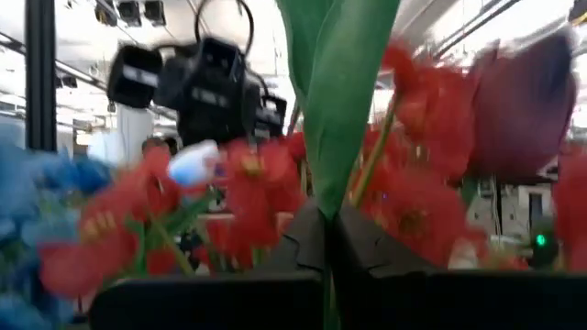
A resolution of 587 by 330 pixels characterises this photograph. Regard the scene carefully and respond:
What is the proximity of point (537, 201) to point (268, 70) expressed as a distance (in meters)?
3.628

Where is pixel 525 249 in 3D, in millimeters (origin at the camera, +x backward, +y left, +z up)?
(-2984, -2376, -889)

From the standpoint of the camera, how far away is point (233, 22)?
347.4cm

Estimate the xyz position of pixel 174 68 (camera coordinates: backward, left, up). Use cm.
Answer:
(-30.6, 12.2, 9.8)

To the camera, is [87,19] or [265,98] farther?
[87,19]

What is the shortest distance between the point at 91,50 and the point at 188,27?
4.423ft

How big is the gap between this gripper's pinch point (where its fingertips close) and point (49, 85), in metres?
0.623

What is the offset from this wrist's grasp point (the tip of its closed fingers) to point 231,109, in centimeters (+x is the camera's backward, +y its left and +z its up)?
(-22.9, 8.0, 7.9)

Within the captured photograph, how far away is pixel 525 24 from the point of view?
340.8cm

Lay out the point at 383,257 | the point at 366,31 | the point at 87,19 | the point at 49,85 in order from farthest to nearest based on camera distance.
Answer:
1. the point at 87,19
2. the point at 49,85
3. the point at 366,31
4. the point at 383,257

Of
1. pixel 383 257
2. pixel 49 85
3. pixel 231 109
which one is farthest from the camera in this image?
pixel 49 85

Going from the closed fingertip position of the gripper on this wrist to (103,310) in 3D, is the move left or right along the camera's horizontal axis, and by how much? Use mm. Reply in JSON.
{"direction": "left", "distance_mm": 33}

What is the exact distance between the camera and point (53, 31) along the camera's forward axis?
53.1 cm

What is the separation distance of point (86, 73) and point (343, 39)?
199.38 inches

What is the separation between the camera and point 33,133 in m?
0.512

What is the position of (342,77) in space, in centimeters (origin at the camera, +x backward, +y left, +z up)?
(-8.7, -1.5, 2.5)

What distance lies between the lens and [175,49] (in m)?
0.332

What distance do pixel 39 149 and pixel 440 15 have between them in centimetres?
414.2

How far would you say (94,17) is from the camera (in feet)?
10.276

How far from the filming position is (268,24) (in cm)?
349.2

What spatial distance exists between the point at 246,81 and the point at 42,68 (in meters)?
0.430

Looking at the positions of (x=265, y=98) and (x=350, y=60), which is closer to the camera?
(x=350, y=60)

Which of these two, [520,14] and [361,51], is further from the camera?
[520,14]

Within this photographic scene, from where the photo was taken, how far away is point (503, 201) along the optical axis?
343.2 cm

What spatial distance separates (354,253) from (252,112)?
296mm

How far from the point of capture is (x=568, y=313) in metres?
0.034

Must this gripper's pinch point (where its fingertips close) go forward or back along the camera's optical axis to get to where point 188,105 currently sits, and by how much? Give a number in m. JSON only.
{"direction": "forward", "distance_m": 0.211}
